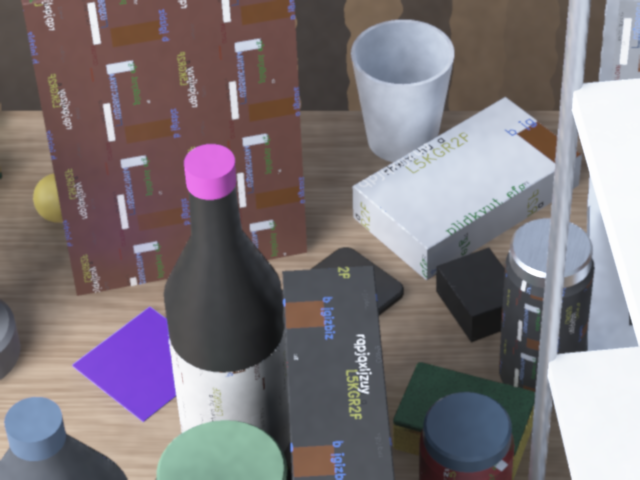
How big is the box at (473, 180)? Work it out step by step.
Physical size ≈ 16.9 cm
Edges: (379, 239), (551, 132)
Apparent size = √((551 - 379)² + (239 - 132)²) = 203 px
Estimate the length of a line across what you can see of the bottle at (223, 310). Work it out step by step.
Physical size ≈ 7.4 cm
Edges: (166, 314), (282, 306)
Apparent size = √((282 - 166)² + (314 - 306)²) = 116 px
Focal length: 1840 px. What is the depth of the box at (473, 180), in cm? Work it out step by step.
Distance from the camera = focal length × physical size / apparent size = 1840 × 16.9 / 203 = 153.2 cm
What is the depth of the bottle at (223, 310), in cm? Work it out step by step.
Distance from the camera = focal length × physical size / apparent size = 1840 × 7.4 / 116 = 117.4 cm
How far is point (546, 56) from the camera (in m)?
1.844
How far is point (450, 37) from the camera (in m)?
1.830
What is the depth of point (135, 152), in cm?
134.0
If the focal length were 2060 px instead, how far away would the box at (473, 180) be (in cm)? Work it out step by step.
Distance from the camera = focal length × physical size / apparent size = 2060 × 16.9 / 203 = 171.5 cm
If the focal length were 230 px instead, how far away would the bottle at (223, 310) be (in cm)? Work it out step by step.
Distance from the camera = focal length × physical size / apparent size = 230 × 7.4 / 116 = 14.7 cm
